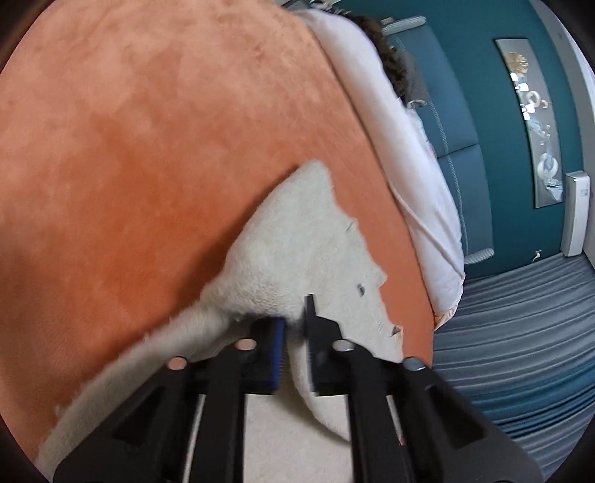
Prompt: In the actual world, the spot at pixel x=418, y=66 is how far from the spot at pixel x=148, y=275? (Unit: meters) Roughly is fine.
Response: Around 1.59 metres.

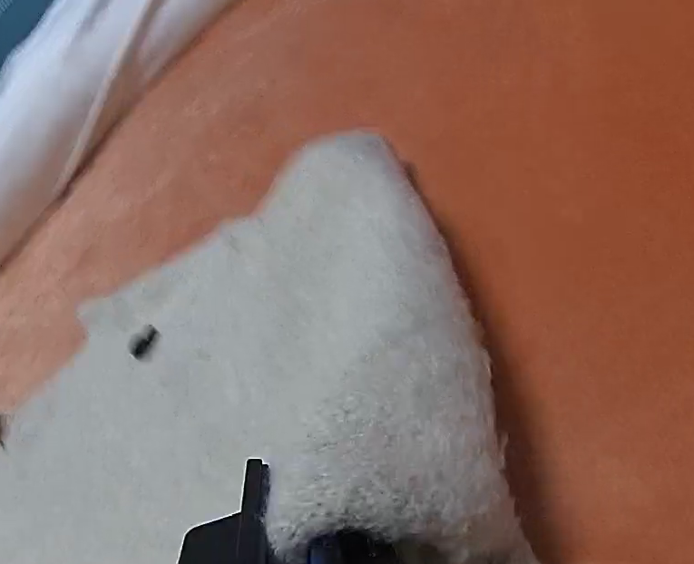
Prompt: In the actual world, the spot at pixel x=311, y=102 is how far from the spot at pixel x=154, y=384? (Unit: meters) Roughly is fine.
Response: Around 0.21 metres.

